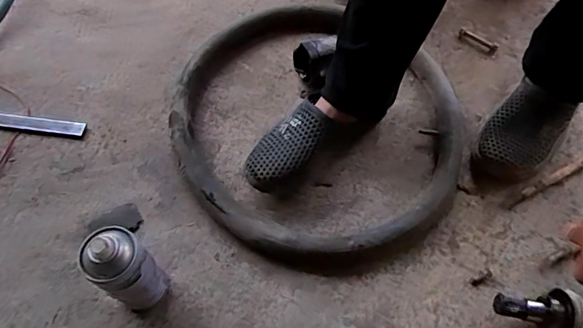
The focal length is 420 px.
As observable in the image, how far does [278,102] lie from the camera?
2.422ft

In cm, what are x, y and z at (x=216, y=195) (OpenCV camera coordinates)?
(-11.3, 4.8, 63.2)

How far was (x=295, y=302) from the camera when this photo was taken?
23.28 inches

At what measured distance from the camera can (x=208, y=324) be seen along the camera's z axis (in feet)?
1.896

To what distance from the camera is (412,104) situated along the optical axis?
732 millimetres

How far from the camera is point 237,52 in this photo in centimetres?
77.9

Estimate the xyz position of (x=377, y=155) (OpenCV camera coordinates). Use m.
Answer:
(0.141, -0.013, 0.689)

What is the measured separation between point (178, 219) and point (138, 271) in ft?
0.574

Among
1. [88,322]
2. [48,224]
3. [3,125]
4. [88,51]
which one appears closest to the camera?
[88,322]

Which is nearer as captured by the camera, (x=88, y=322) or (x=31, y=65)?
(x=88, y=322)

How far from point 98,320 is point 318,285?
0.308m

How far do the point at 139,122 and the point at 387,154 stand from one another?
1.381 ft

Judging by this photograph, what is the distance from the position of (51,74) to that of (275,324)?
0.593 m

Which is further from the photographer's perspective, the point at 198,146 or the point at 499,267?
the point at 198,146

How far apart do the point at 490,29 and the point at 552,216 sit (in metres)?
0.389

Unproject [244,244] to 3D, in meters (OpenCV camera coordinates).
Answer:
(-0.067, 0.116, 0.609)

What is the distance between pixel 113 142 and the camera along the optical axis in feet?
2.287

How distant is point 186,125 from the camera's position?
0.679 m

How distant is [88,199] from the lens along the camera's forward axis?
65.2 cm

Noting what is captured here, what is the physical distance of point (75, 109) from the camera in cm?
71.7

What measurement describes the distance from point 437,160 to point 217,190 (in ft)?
1.135

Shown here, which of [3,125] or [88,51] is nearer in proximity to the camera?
[3,125]

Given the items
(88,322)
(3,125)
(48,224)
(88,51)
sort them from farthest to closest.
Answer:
(88,51), (3,125), (48,224), (88,322)
